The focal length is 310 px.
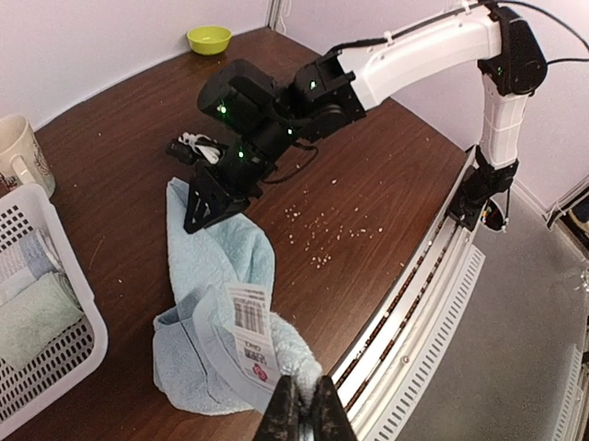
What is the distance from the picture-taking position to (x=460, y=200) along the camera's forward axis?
22.76 inches

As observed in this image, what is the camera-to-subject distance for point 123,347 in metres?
0.329

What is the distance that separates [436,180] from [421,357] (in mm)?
372

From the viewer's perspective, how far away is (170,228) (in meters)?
0.410

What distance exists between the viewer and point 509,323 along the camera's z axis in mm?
465

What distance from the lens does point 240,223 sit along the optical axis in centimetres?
43.8

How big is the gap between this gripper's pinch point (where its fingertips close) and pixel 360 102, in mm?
287

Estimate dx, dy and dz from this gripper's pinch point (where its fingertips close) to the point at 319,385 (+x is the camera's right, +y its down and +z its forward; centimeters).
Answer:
(0.4, -0.7, -1.0)

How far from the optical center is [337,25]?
747 millimetres

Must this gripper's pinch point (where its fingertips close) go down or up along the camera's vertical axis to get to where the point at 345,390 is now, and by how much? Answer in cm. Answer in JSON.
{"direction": "down", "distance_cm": 15.5}

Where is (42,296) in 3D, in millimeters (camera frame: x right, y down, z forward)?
(-304, 78, 270)

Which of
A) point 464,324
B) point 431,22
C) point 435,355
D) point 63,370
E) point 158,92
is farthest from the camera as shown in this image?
point 158,92

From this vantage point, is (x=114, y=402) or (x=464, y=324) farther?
(x=464, y=324)

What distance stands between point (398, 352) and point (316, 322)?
12.9cm

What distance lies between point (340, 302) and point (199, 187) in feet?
0.806

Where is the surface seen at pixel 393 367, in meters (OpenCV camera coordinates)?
(0.127, 0.191, 0.391)

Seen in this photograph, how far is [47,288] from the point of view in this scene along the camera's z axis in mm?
276

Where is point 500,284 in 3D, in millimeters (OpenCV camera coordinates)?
(379, 104, 505)

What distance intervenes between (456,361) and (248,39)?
2.964 ft

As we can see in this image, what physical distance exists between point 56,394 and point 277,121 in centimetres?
36.0

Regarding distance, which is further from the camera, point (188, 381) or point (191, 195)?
point (191, 195)

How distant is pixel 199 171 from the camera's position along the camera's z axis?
1.167 ft

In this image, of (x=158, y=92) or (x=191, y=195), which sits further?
(x=158, y=92)

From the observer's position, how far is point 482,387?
395 millimetres

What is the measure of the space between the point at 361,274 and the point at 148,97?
0.544 metres

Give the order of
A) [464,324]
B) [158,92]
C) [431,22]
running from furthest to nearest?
1. [158,92]
2. [464,324]
3. [431,22]

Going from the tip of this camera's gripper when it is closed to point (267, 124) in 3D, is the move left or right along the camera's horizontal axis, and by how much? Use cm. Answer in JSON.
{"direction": "left", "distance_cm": 3.9}
